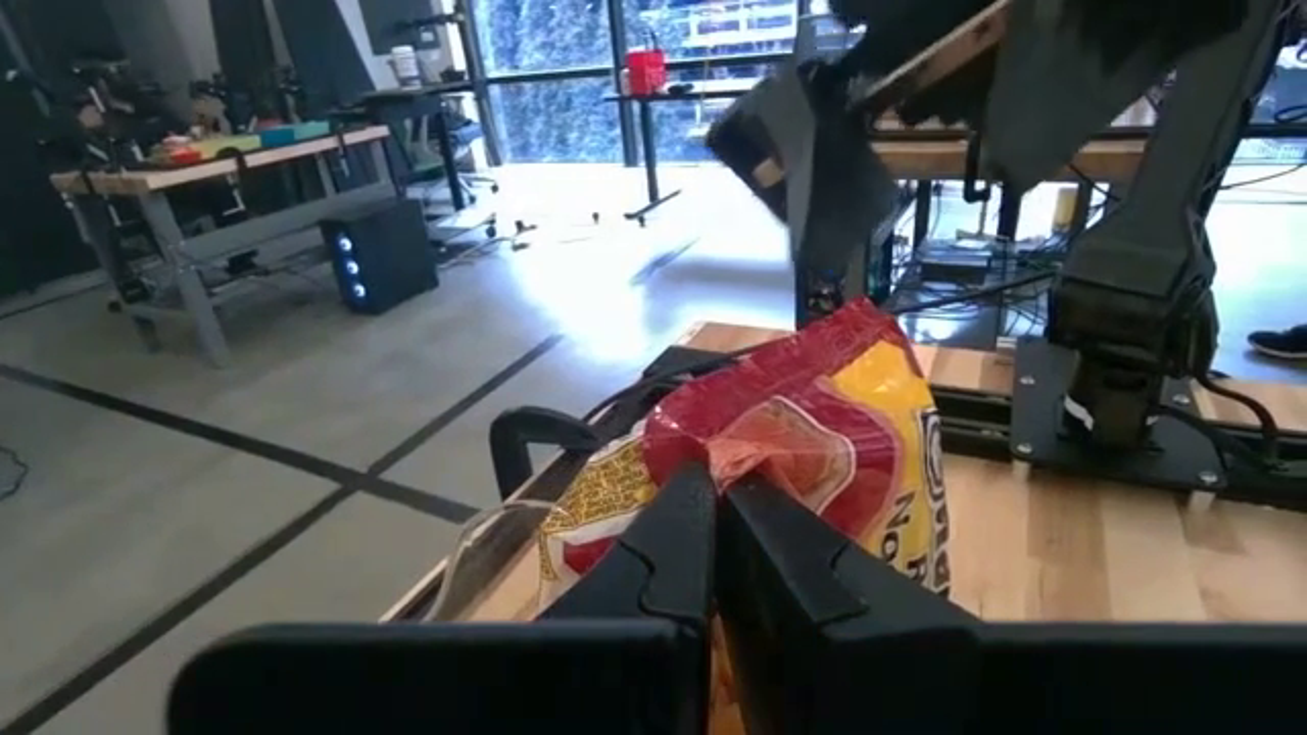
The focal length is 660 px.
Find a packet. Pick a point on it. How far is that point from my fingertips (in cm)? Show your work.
Where the fingertips would meet: pixel (719, 489), depth ≈ 11.0 cm
Packet: pixel (819, 417), depth ≈ 11.6 cm
Forward = object depth − fingertip depth = 11.6 − 11.0 = 0.6 cm
Right of the fingertips ≈ 1.8 cm
Down from the fingertips ≈ -1.1 cm
Total distance = √(forward² + right² + down²) = √(0.6² + 1.8² + (-1.1)²) = 2.2 cm
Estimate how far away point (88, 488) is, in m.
2.168
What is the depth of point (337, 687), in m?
0.035
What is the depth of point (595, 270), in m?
3.638
